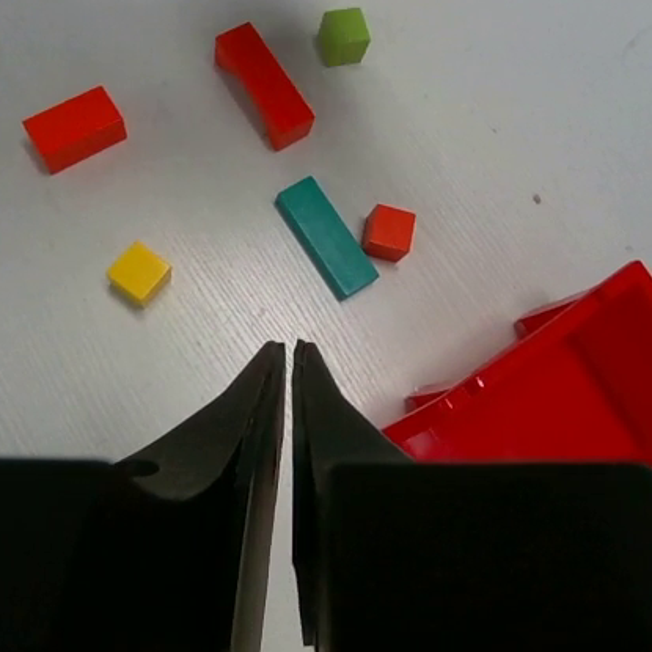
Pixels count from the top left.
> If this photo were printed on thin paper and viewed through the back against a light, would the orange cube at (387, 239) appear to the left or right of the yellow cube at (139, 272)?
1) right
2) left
2
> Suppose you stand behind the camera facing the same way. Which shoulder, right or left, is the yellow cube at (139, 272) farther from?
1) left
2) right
2
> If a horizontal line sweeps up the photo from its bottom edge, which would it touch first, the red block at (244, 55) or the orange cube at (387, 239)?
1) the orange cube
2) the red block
1
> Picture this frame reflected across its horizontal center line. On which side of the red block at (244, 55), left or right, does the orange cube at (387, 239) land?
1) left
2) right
2
